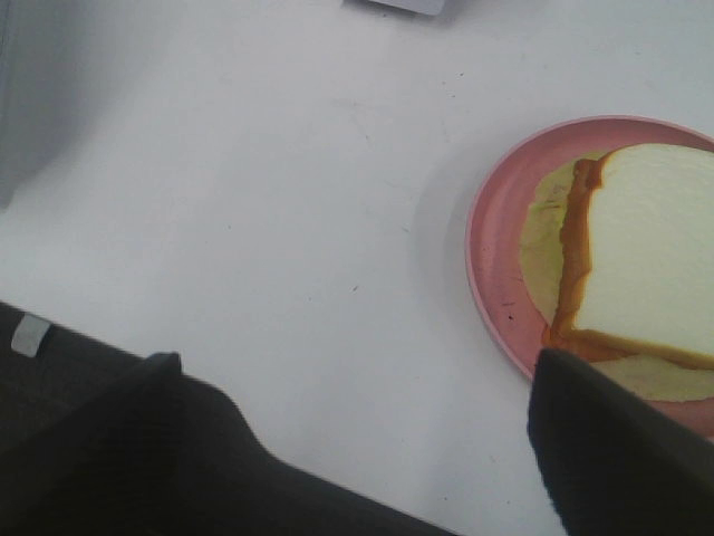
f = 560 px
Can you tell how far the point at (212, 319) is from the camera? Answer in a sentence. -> The distance between the lens and the point at (212, 319) is 36.4 cm.
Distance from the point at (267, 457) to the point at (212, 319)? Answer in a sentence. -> The direct distance between the point at (212, 319) and the point at (267, 457) works out to 9.4 cm.
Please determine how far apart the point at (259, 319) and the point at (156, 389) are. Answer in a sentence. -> The actual distance between the point at (259, 319) and the point at (156, 389) is close to 26.1 cm.
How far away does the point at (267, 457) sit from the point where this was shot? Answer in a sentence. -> The point at (267, 457) appears at a camera distance of 32.5 cm.
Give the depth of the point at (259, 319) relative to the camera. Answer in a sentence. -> In camera coordinates, the point at (259, 319) has a depth of 36.1 cm.
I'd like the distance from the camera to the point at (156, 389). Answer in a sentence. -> The depth of the point at (156, 389) is 10.3 cm.
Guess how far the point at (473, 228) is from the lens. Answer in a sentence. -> The depth of the point at (473, 228) is 36.0 cm.
